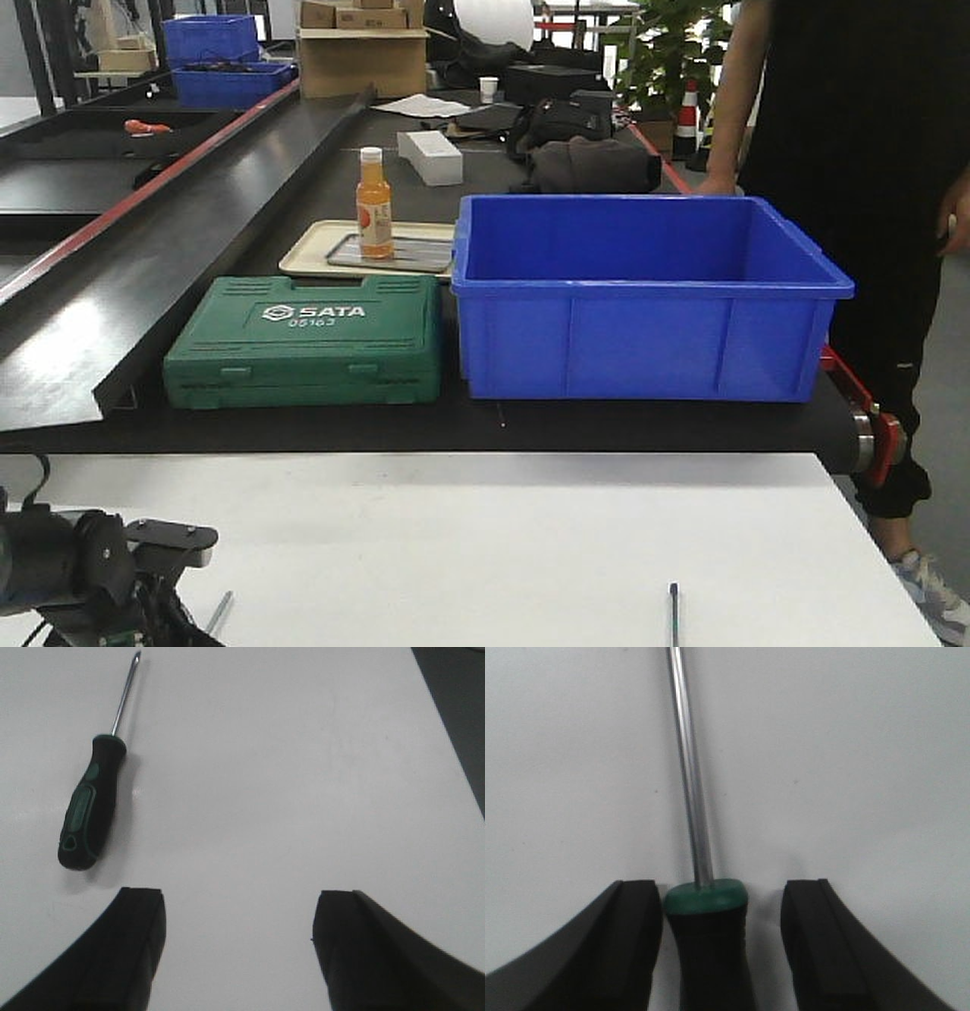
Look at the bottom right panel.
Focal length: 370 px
(1) distance camera the white table at (848, 760)
Measure in centimeters.
Solution: 12.7 centimeters
(2) How far do you reckon the white table at (848, 760) is from the spot at pixel (635, 700) in centimeters?
Solution: 7.4 centimeters
(3) Estimate how far the spot at pixel (584, 751) lies from the spot at pixel (651, 769) in the physical scene. Measure in centimeters.
Solution: 2.3 centimeters
